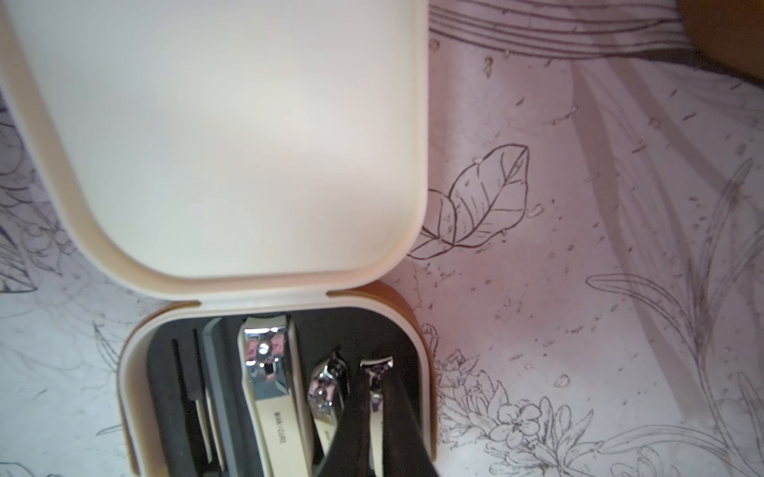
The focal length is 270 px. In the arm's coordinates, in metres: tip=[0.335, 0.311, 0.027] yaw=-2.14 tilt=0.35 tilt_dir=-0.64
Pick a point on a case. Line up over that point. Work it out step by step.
Case: pixel (227, 144)
Going straight down, the gripper lands at: (376, 357)
Error right in the image ≈ -0.042 m
Error up in the image ≈ 0.075 m
Image right, in the arm's axes = (cos(yaw), sin(yaw)) = (cos(-2.14), sin(-2.14)) = (-0.539, -0.842)
Image up, in the arm's axes = (-sin(yaw), cos(yaw)) = (0.842, -0.539)
Move = error right × image right + error up × image up = -0.042 × (-0.539, -0.842) + 0.075 × (0.842, -0.539) = (0.086, -0.005) m
Goal = tip + move = (0.335, 0.311) + (0.086, -0.005) = (0.421, 0.306) m
Distance to move = √(0.086² + (-0.005)²) = 0.086 m
Lined up before moving (within 0.02 m)? 0.086 ≥ 0.02, so no
